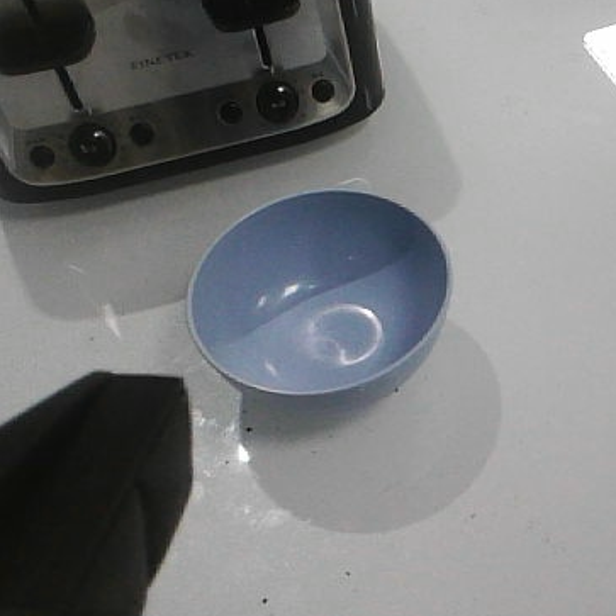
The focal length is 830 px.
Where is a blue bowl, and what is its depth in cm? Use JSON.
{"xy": [318, 297], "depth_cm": 47.5}
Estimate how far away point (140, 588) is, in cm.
9.4
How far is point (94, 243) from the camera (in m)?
0.526
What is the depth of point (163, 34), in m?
0.487
